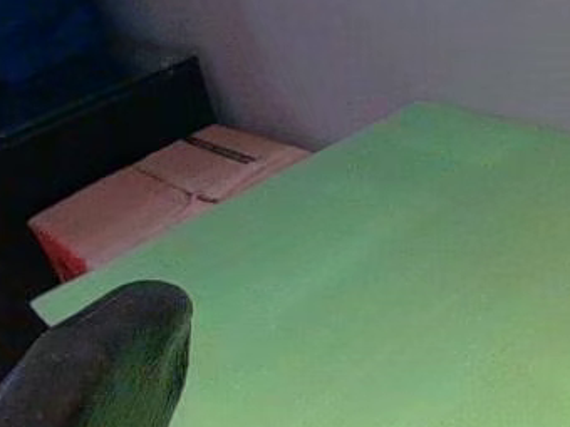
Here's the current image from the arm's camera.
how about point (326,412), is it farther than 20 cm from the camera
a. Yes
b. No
a
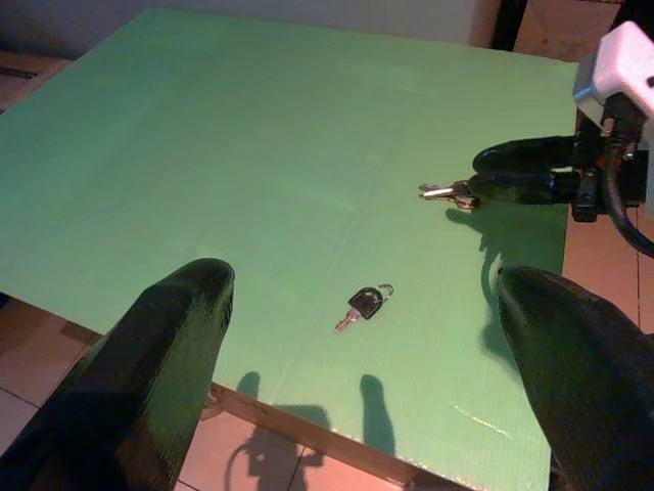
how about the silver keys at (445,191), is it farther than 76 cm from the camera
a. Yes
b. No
b
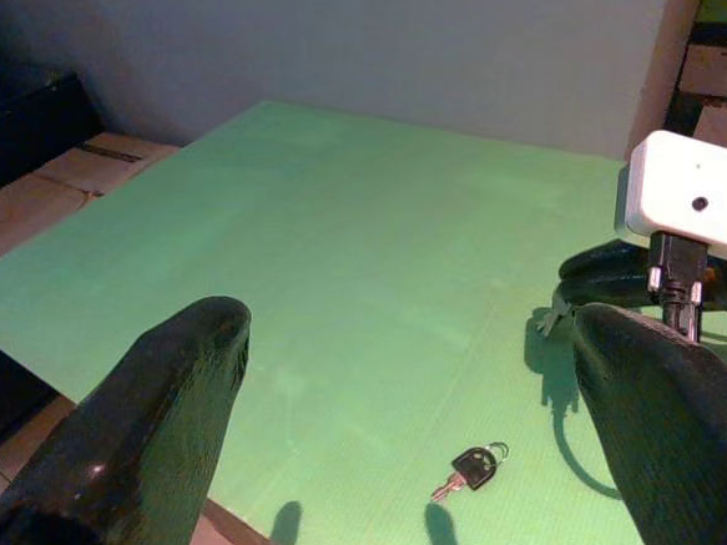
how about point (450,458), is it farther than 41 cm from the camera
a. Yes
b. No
b
